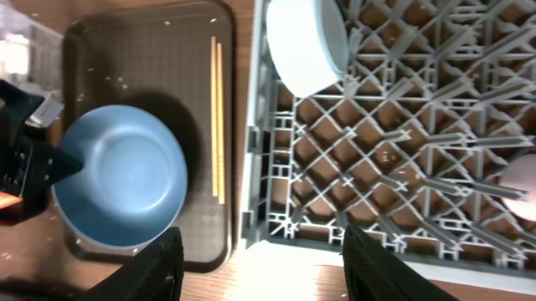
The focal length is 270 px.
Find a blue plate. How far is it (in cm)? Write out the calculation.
Location: (120, 200)
Edges: (108, 247), (134, 108)
Apparent size = √((134 - 108)² + (247 - 108)²) = 141 px
Real size ≈ 20.6 cm
Distance from the camera = focal length · real size / apparent size = 270 · 20.6 / 141 = 39.4 cm
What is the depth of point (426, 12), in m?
0.34
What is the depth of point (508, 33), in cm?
31.9
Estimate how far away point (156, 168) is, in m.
0.42
